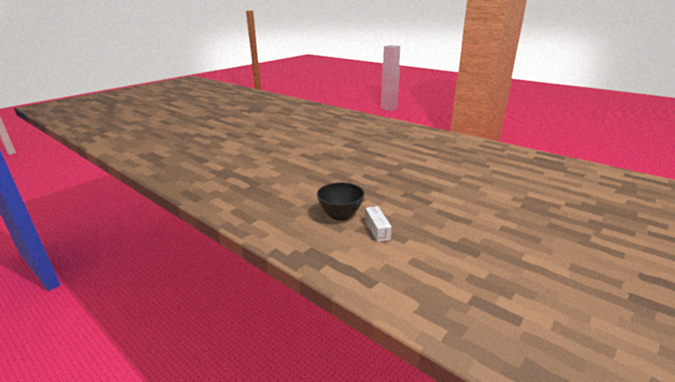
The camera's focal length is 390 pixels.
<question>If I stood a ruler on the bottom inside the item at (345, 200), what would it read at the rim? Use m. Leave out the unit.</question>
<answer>0.041</answer>
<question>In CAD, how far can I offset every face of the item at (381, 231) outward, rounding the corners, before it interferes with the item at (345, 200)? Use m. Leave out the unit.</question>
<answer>0.010</answer>
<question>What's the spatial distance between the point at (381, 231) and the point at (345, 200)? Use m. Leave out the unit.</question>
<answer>0.122</answer>
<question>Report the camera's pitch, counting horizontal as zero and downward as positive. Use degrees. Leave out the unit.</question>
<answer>28</answer>
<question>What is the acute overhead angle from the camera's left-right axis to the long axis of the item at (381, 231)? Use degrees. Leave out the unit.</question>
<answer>77</answer>
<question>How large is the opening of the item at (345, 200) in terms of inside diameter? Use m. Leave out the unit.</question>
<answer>0.078</answer>
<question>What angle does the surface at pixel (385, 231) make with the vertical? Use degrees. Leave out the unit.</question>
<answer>1</answer>
